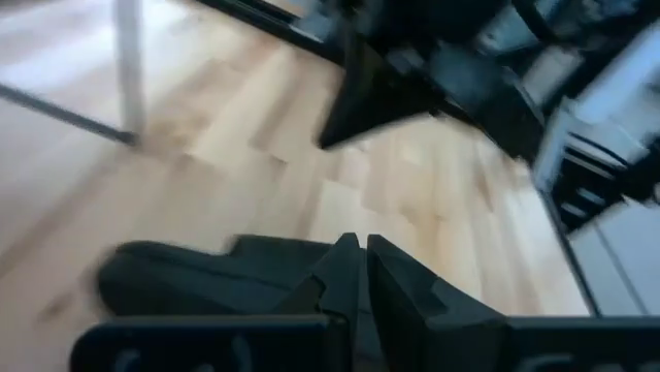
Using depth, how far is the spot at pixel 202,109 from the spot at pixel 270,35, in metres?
0.285 m
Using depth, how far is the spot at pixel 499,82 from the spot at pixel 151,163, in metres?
0.280 m
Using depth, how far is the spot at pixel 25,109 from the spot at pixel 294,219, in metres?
0.249 m
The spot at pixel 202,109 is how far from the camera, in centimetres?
37.7 cm
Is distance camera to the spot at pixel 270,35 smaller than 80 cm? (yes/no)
yes
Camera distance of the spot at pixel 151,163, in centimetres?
29.4 cm
